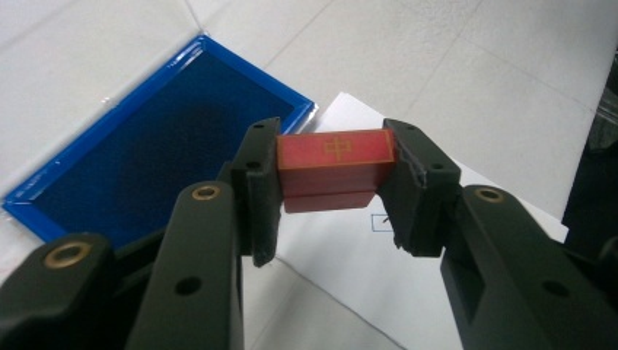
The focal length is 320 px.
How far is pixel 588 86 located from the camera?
22.9 centimetres

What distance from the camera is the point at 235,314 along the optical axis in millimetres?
54

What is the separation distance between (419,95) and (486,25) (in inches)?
3.80

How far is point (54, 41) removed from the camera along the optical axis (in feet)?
0.642

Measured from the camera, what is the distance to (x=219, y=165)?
0.521ft

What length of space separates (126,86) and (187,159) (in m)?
0.073

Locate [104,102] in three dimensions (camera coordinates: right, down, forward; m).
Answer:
(-0.119, -0.042, 0.183)

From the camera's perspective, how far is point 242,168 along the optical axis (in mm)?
80

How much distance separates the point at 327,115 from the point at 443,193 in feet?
0.399

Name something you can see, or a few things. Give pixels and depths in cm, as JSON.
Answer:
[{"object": "blue tray", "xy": [147, 155], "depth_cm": 15.8}, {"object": "white paper sheet", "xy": [347, 261], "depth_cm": 16.0}]

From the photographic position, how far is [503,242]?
0.204 ft

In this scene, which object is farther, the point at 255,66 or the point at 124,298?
the point at 255,66

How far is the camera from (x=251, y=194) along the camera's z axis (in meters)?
0.080

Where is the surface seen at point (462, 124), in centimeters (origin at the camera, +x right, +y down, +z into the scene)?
(9.9, -3.2, 20.2)

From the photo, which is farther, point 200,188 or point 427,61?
point 427,61

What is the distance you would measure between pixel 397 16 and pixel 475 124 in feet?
0.331

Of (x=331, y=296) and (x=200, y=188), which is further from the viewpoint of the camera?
(x=331, y=296)

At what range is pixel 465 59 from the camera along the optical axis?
0.226 metres
